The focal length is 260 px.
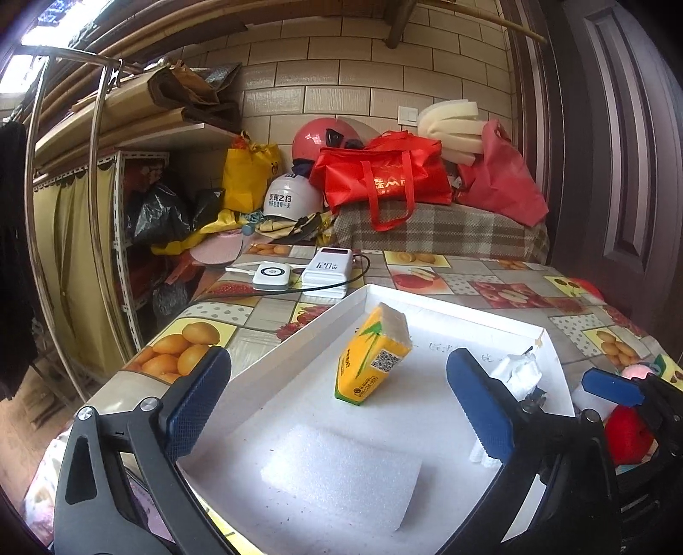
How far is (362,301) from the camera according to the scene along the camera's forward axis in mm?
344

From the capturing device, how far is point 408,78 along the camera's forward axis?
86.0cm

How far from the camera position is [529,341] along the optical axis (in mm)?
254

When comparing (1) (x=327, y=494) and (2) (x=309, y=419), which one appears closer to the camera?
(1) (x=327, y=494)

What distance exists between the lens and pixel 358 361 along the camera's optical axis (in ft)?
0.61

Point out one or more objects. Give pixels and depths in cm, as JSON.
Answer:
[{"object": "white tray", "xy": [491, 318], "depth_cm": 27.9}, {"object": "yellow tissue pack", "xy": [369, 356], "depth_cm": 17.9}]

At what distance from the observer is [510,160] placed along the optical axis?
2.144 feet

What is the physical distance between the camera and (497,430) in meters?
0.06

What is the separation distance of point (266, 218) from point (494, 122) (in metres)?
0.83

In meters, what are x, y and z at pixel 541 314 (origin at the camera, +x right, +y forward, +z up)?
(0.361, 0.362, -0.062)

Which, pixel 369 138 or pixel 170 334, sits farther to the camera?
pixel 369 138

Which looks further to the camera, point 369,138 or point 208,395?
point 369,138

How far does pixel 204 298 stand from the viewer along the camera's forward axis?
36.0 cm

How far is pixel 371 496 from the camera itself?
0.11 m

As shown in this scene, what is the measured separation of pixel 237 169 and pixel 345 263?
0.57 m

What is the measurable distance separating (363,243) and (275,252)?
293 millimetres

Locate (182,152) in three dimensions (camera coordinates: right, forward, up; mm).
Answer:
(-694, 926, 567)

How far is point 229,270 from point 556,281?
0.77 meters
